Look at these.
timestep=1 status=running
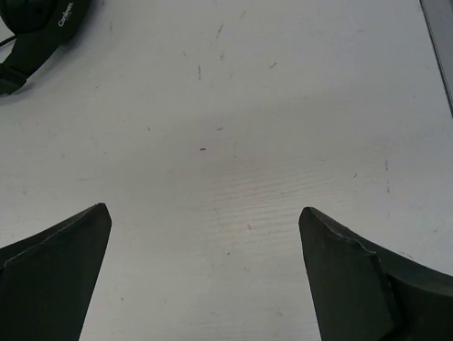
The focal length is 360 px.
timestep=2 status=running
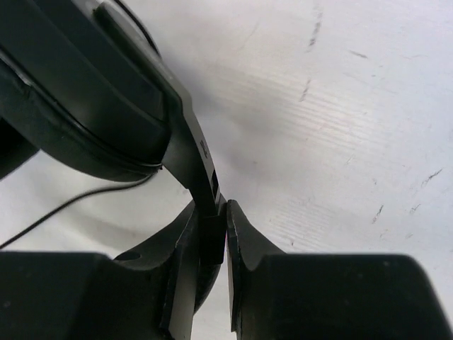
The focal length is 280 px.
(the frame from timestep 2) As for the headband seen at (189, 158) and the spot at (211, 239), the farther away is the spot at (211, 239).
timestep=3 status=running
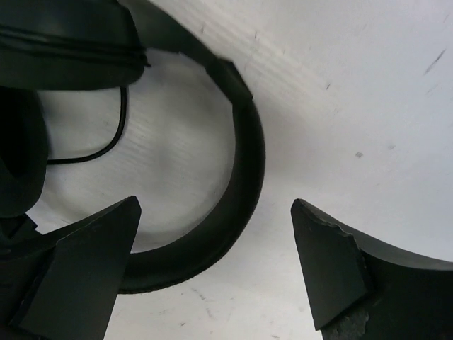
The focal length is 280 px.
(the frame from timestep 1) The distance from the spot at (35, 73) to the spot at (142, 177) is 16 cm.
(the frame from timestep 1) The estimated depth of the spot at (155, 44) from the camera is 32 cm.
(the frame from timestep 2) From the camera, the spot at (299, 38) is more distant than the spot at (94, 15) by 10 cm.
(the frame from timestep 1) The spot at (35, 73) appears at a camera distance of 34 cm.
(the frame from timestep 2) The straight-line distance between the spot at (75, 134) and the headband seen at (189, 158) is 4 cm.
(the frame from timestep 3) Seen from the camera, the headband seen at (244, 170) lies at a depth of 17 cm.
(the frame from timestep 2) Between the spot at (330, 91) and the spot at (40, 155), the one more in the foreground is the spot at (330, 91).
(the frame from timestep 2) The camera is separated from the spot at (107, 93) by 8 cm.
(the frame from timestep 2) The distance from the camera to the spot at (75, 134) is 8 cm.
